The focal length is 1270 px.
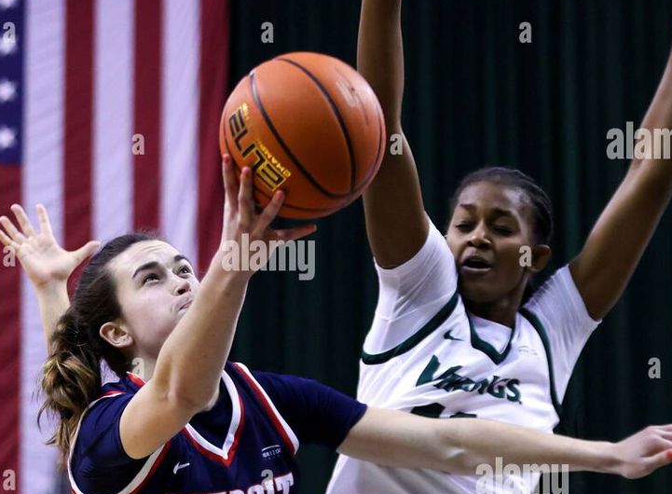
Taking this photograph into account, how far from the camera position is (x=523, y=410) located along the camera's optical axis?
127 inches

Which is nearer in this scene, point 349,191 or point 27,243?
point 349,191

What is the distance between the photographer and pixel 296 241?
5.59 m

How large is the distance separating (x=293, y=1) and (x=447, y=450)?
379 cm

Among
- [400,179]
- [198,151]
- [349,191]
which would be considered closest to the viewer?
[349,191]

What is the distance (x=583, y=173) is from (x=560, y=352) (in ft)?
10.1

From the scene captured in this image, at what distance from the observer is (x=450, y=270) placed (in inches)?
127

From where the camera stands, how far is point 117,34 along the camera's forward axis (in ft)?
20.2

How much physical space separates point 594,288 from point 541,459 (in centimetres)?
74

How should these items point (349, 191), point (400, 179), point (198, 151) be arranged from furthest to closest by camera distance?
point (198, 151) → point (400, 179) → point (349, 191)

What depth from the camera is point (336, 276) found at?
624 centimetres

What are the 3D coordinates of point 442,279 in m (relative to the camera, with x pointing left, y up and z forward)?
(-0.27, -0.08, 3.19)

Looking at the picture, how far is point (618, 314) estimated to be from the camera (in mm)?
6265

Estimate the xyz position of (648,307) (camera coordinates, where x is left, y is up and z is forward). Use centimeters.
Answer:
(-153, -30, 633)

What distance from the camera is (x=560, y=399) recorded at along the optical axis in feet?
11.3

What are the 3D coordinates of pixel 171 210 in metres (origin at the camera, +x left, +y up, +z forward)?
(0.78, 0.17, 6.00)

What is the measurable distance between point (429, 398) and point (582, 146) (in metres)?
3.51

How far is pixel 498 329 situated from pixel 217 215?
2887 millimetres

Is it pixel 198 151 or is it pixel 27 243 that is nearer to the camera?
pixel 27 243

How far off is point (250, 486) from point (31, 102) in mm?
3771

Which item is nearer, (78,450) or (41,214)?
(78,450)

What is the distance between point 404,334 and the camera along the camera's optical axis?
3.21 meters

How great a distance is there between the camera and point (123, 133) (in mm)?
6078
